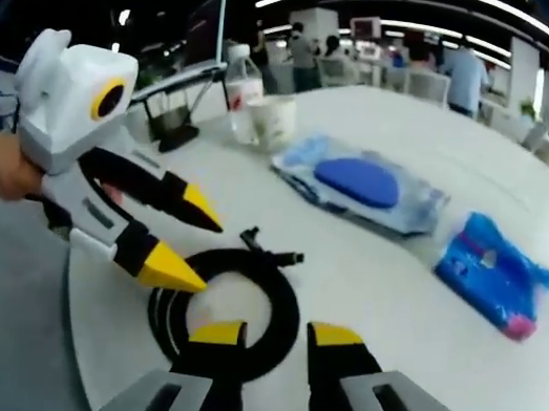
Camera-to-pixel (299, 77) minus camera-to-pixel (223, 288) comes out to 283.7 centimetres.
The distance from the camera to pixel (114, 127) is 12.9 centimetres.
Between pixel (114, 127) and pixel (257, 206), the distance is 16.3 centimetres.
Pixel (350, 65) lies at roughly 235.5 centimetres from the camera.
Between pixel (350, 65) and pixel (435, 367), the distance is 310.7 centimetres.
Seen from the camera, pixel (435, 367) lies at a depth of 8.9 centimetres.
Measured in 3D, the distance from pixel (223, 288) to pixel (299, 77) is 352.6 centimetres.
